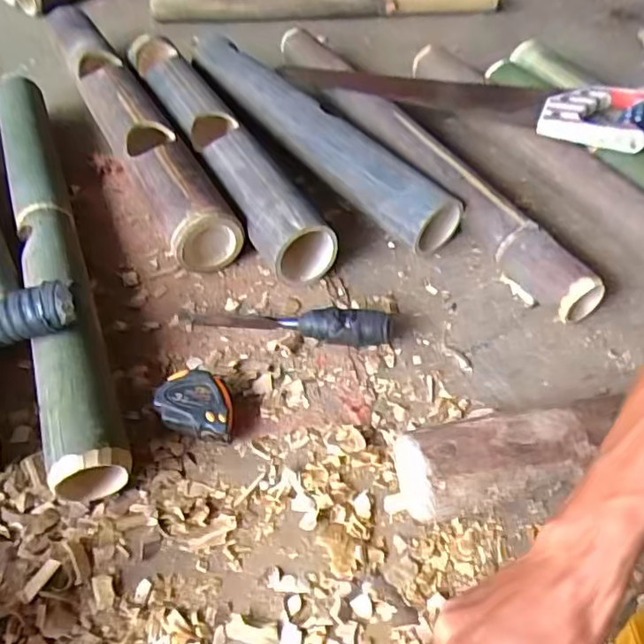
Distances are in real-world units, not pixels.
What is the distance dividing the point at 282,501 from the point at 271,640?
0.344 ft

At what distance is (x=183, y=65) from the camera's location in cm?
84.0

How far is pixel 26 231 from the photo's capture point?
25.43 inches

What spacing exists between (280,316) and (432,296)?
16.8cm

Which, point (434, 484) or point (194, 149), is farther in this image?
point (194, 149)

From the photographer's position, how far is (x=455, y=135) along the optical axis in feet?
2.70

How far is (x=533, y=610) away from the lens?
0.30m

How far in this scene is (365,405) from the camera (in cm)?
54.4

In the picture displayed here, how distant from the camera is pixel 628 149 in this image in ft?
2.22

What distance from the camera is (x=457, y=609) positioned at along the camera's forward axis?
1.056 ft

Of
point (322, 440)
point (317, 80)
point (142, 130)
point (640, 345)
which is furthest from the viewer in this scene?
point (317, 80)

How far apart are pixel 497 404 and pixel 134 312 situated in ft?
1.24

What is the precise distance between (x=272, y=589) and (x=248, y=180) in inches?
16.29

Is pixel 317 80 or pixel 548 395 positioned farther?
pixel 317 80

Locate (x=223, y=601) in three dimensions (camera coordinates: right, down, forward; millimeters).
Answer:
(-75, 212, 441)

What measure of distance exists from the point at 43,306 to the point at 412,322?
1.155 ft

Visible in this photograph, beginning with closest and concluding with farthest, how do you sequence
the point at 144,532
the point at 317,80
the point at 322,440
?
the point at 144,532 → the point at 322,440 → the point at 317,80

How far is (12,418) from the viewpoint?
1.741 feet

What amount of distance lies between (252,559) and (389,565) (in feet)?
0.36

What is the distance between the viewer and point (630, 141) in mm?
662

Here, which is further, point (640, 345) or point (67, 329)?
point (640, 345)

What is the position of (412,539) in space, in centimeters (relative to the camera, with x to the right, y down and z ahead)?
(7.4, 17.7, 47.2)

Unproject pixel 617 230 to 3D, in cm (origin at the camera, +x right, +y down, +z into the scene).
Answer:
(33.1, -10.3, 65.0)
